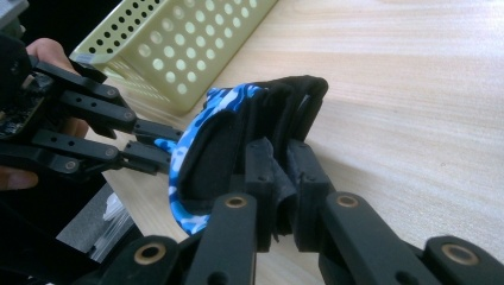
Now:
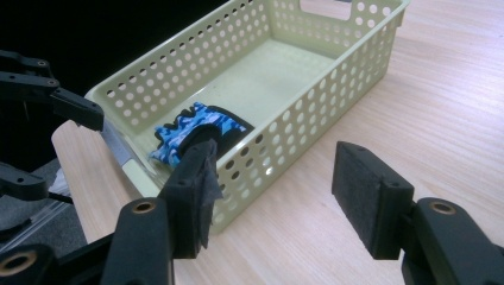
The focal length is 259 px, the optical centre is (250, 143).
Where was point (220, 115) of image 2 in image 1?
hidden
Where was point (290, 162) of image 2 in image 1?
[241, 36]
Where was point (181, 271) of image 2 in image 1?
hidden
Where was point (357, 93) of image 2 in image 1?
out of view
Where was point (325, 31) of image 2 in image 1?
out of view
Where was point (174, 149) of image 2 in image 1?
hidden
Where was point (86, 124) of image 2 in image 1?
moved
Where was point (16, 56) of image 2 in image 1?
moved
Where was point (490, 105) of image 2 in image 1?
out of view
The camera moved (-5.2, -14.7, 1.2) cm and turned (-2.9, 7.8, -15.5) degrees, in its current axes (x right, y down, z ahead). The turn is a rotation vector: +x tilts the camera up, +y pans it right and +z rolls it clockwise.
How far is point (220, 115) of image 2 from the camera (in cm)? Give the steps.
Same point in image 1: hidden, so can't triangulate
Depth by eye ≈ 29.3 cm
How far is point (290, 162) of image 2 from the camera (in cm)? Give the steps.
Same point in image 1: (241, 36)
Lens distortion: small
Corrected for the turn = (241, 36) rotated by (2.9, -7.8, 15.5) degrees = (237, 16)
Shift in y = 16 - 162 = -146 px
Pixels from centre = 16 - 143 = -127 px
Depth = (focal length * move down - pixels from centre * move ahead) / shift = (259 * (-14.7) - (-127) * 1.2) / (-146) = (-3807.3 - (-152.4)) / (-146) = -3654.9 / (-146) = 25.0 cm
